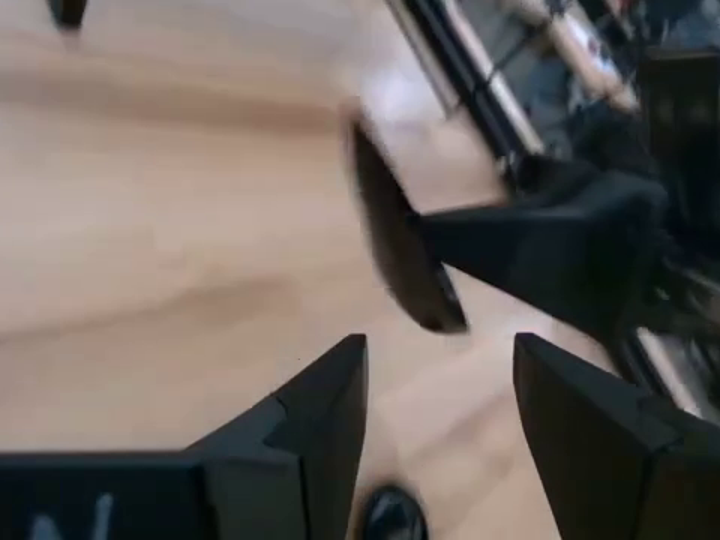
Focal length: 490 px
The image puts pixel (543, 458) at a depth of 3.4 inches.
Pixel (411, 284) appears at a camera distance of 6.6 inches.
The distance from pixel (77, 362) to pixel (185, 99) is 7.4 inches.
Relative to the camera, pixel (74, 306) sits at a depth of 9.1 inches.
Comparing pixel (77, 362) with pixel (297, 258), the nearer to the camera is pixel (77, 362).
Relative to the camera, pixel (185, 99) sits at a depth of 13.0 inches.
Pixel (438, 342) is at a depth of 14.7 inches.
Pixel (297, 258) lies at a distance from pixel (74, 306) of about 5.2 inches.
